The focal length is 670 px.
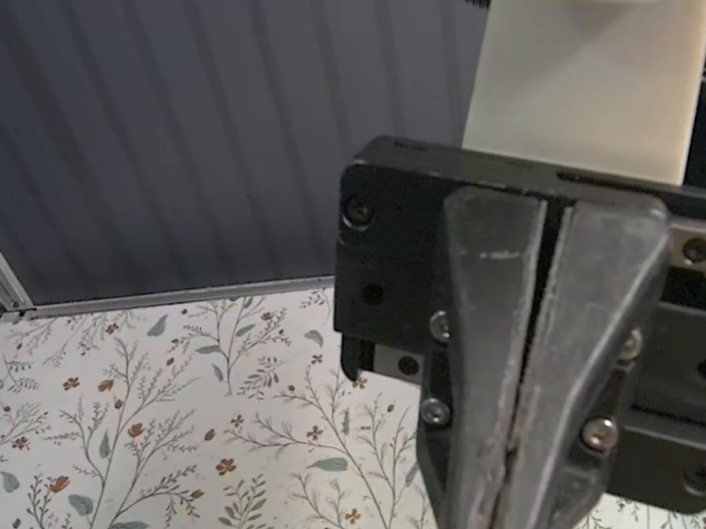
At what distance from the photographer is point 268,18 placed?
627mm

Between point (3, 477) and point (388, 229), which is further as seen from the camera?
point (3, 477)

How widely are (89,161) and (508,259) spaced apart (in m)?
0.687

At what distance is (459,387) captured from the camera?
0.111 m

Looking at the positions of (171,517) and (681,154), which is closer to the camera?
(681,154)

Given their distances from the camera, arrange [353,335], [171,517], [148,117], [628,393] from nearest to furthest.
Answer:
[628,393]
[353,335]
[171,517]
[148,117]

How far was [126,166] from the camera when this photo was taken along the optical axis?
0.733 meters

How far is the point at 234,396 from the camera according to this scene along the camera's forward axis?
0.629 metres

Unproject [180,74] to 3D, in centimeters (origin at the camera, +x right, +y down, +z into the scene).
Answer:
(-16.4, -16.8, 66.6)

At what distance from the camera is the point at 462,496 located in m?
0.096

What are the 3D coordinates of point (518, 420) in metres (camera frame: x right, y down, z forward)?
(0.026, 0.023, 0.104)

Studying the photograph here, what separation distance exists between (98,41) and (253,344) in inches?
11.99

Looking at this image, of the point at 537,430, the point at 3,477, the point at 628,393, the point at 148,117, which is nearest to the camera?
the point at 537,430

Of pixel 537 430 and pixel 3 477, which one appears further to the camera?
pixel 3 477

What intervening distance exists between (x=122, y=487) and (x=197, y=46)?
379mm

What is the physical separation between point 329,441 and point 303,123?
297 mm

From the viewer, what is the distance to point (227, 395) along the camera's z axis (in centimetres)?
63.1

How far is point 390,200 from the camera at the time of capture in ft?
0.501

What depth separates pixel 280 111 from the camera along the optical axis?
679mm

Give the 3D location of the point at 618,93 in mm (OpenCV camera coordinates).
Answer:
(58, -34, 146)

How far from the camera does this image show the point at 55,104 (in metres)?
0.698

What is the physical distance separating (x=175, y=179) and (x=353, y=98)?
0.214 meters

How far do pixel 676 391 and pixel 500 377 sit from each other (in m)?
0.068
